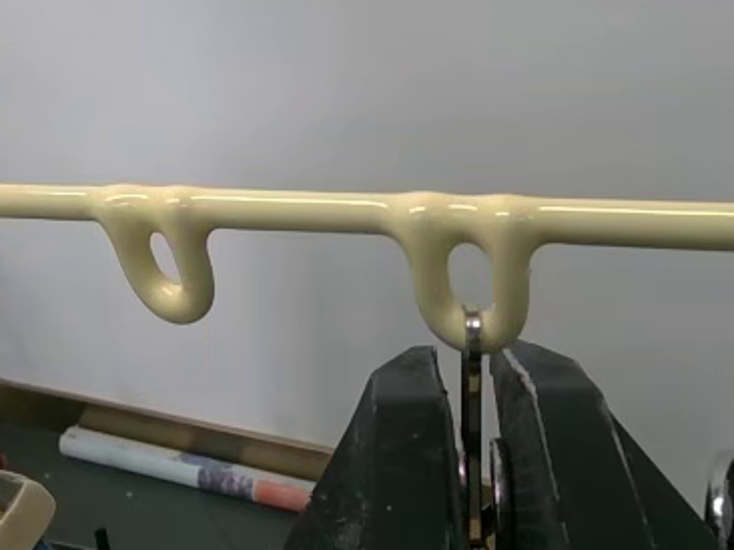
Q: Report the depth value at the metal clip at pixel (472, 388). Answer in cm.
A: 9.9 cm
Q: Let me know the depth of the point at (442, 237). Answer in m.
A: 0.100 m
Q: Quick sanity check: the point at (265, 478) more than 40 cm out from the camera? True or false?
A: true
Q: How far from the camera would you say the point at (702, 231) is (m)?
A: 0.092 m
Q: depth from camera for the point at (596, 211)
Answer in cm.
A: 9.6 cm
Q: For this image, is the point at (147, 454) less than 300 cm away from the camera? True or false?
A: true
